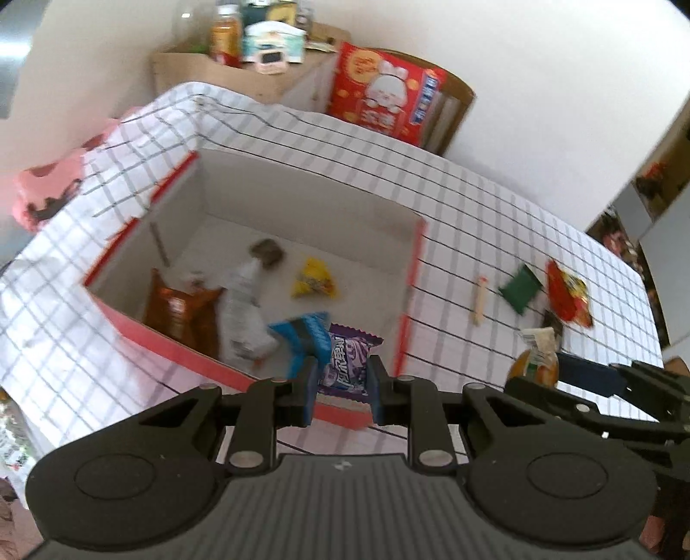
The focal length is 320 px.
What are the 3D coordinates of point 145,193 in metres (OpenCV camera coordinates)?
(-0.290, -0.138, 0.400)

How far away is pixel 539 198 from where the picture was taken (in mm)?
1159

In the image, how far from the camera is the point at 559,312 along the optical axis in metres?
0.40

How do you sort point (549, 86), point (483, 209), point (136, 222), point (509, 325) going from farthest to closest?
point (549, 86) → point (483, 209) → point (509, 325) → point (136, 222)

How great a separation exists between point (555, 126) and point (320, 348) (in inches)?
47.20

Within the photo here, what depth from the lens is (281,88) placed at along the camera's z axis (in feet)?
1.92

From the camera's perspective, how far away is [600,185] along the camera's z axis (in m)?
0.98

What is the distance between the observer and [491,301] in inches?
16.48

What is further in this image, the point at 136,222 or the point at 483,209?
the point at 483,209

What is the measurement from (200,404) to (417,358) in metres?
0.31

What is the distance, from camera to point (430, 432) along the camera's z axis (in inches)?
2.70

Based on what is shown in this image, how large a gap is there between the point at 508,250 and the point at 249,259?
40.2 cm

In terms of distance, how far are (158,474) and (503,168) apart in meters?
1.37

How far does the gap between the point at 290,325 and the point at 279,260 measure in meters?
0.10

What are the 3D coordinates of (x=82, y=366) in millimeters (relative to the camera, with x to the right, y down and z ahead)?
(-290, 90, 267)

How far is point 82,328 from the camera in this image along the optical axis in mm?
286

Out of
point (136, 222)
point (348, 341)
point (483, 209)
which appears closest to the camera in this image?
point (348, 341)

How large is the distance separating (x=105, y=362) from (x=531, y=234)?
2.229 ft

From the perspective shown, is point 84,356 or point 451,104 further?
point 451,104

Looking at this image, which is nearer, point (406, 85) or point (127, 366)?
point (127, 366)

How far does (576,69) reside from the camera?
0.68m

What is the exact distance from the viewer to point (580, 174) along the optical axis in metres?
0.99

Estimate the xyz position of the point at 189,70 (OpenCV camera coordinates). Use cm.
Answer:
(-33.1, -47.1, 52.7)
